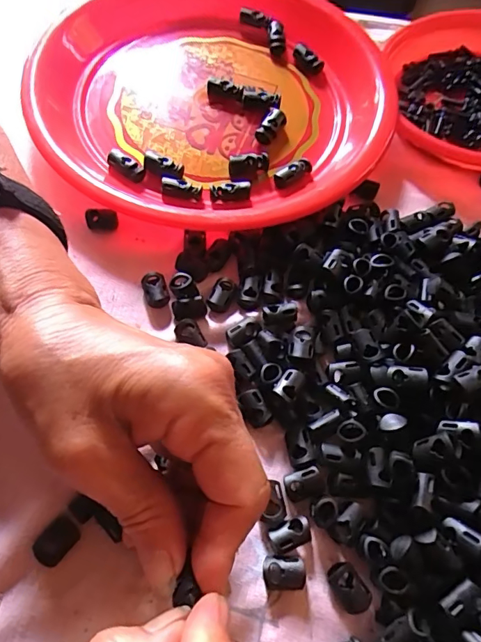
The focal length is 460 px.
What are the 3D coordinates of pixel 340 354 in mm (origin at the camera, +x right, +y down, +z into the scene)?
(56, 19, 264)

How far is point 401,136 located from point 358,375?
0.19 metres

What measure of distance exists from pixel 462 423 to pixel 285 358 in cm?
9.2

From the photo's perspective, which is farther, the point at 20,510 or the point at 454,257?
the point at 454,257

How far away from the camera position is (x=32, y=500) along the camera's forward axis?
21.8 cm

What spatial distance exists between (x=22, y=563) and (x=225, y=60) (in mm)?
374

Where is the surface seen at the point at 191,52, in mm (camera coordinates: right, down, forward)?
(-41, -217, 373)

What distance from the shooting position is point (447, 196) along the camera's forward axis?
1.093 ft

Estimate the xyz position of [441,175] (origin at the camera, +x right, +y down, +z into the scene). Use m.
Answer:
(0.144, -0.104, 0.337)

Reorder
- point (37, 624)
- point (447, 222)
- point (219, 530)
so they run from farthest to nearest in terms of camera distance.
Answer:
point (447, 222), point (37, 624), point (219, 530)

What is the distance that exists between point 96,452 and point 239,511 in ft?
0.17

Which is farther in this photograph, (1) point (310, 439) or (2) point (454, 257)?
(2) point (454, 257)

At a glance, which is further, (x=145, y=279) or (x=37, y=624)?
(x=145, y=279)

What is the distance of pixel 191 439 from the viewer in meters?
0.15

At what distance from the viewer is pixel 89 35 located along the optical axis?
31.5cm

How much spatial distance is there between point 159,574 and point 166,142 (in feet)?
0.90

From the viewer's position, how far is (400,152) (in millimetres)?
345

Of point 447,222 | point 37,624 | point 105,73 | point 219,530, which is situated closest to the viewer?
point 219,530

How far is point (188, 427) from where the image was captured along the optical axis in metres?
0.15

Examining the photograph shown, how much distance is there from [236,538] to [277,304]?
14.5cm

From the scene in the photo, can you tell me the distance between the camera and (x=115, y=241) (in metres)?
0.29

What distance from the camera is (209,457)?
6.08 inches

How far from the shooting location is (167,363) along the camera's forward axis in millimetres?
161
